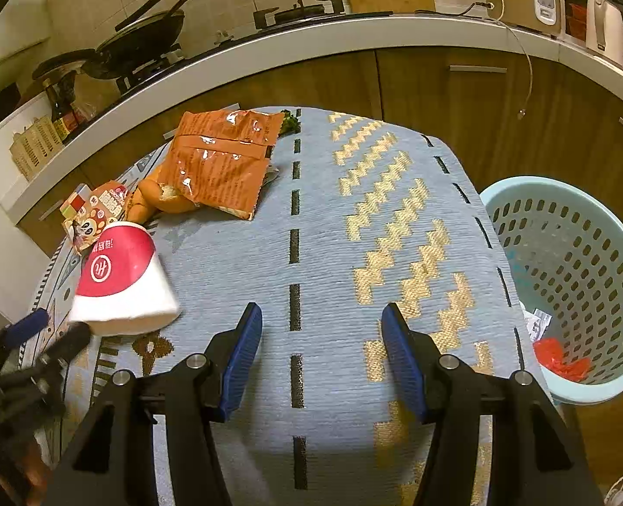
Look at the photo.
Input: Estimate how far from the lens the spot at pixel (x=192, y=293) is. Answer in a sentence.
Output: I'd say 164 millimeters.
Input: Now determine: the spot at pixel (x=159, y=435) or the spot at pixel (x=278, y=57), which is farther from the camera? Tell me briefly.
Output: Farther: the spot at pixel (x=278, y=57)
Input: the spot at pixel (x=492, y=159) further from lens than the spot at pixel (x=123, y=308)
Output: yes
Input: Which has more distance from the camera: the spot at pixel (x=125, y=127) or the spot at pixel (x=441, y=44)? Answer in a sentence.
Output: The spot at pixel (x=125, y=127) is deeper.
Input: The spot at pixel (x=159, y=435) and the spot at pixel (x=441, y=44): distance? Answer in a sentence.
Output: The distance is about 554 millimeters.
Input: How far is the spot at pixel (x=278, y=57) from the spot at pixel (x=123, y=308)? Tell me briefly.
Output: 363 millimeters
